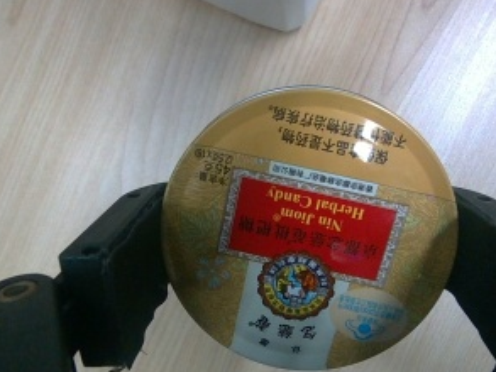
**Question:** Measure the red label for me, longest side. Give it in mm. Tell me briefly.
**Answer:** 36 millimetres end to end.

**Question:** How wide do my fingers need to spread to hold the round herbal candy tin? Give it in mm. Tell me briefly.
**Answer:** Maybe 69 millimetres.

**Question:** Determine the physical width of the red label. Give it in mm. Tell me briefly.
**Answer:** Probably around 14 millimetres.

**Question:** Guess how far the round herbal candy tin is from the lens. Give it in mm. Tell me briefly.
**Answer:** Somewhere near 84 millimetres.

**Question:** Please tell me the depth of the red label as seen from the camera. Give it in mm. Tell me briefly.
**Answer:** It's about 83 millimetres away.

